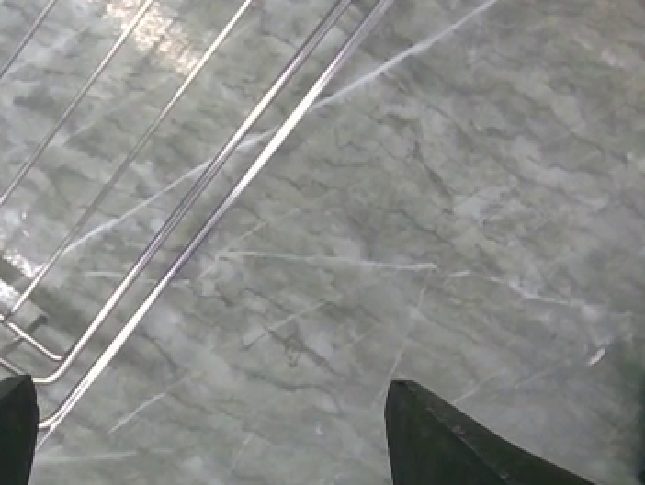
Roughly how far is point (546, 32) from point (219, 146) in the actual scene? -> 144 mm
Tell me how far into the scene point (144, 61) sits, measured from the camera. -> 303 mm
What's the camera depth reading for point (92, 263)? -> 304 mm
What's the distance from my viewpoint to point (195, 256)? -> 309 mm
